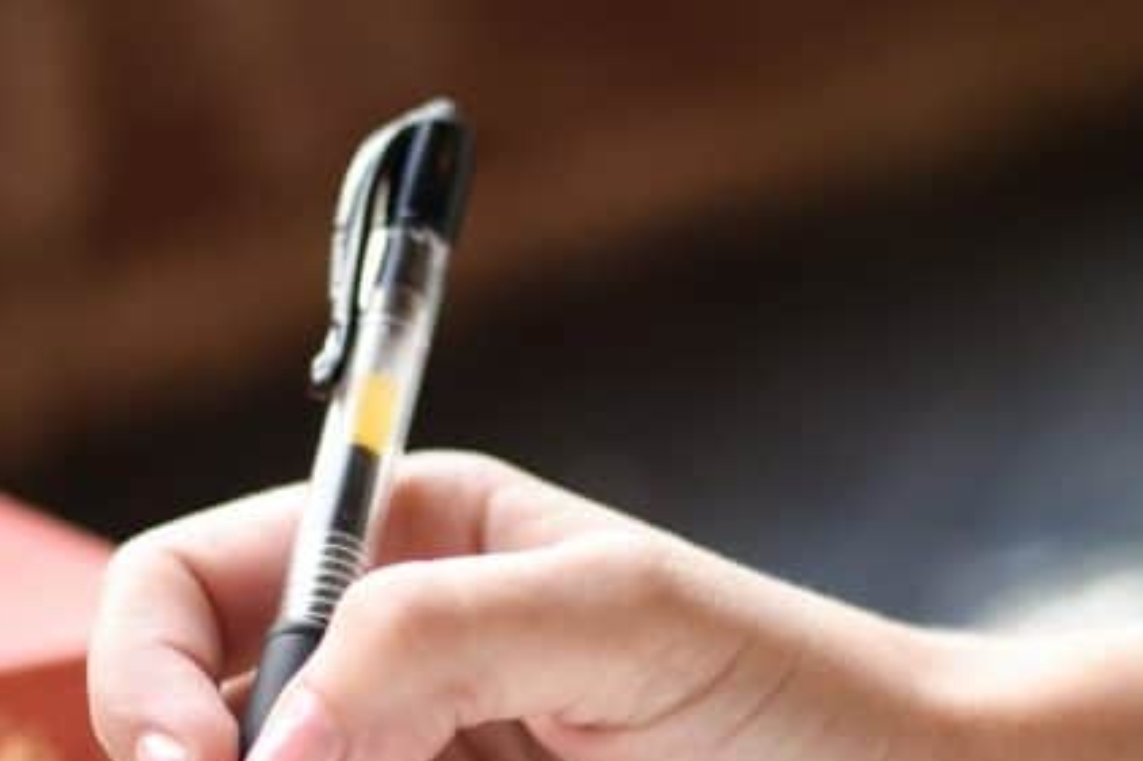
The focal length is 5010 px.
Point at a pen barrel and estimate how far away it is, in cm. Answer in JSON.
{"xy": [334, 529], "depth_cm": 69.1}
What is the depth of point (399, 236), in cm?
71.6
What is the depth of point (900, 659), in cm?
69.8
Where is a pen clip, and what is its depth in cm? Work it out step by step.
Location: (358, 234)
Edge pixels: (312, 394), (426, 101)
Size in pixels = √((426 - 312)² + (394 - 101)²) = 314 px
Real size ≈ 4.5 cm
Distance from the camera = focal length × real size / size in pixels = 5010 × 4.5 / 314 = 71.8 cm
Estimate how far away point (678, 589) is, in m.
0.660
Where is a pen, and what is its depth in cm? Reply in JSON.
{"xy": [342, 499], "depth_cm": 69.5}
